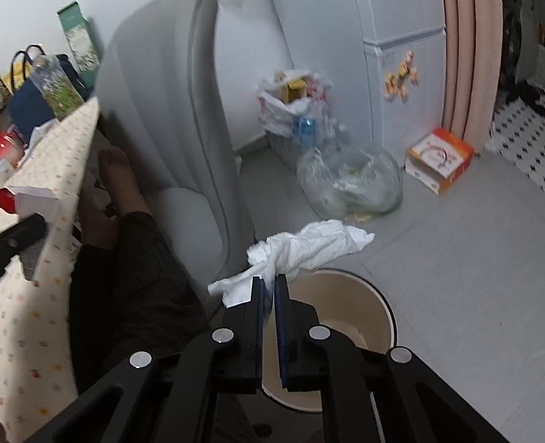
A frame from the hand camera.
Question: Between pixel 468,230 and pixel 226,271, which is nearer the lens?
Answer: Pixel 226,271.

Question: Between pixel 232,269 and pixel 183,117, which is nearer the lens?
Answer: Pixel 183,117.

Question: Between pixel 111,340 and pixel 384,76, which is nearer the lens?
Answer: Pixel 111,340.

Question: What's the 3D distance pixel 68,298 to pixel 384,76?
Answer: Around 903 mm.

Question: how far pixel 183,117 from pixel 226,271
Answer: Around 285 mm.

